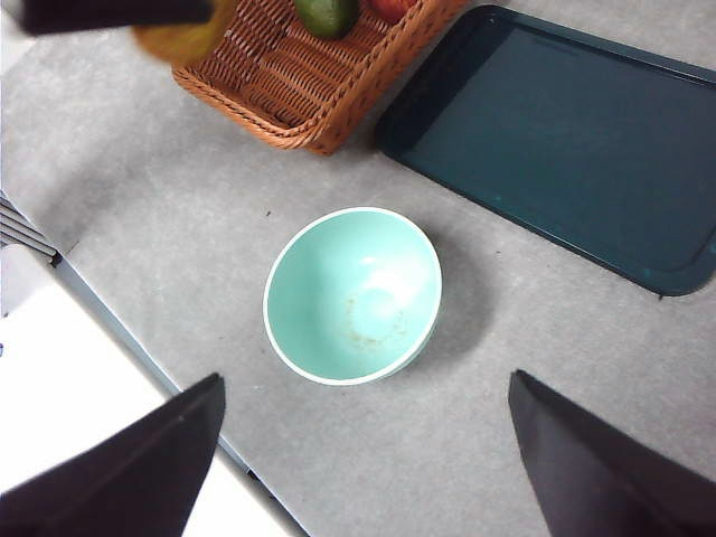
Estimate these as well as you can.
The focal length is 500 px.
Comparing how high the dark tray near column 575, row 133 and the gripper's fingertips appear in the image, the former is higher.
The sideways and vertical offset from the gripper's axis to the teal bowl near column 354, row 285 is 1.0 centimeters to the left and 7.6 centimeters down.
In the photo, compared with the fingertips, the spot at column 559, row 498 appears lower.
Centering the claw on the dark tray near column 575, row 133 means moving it 15.2 centimeters to the right and 2.9 centimeters up.
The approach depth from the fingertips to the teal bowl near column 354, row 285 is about 23.9 centimeters.
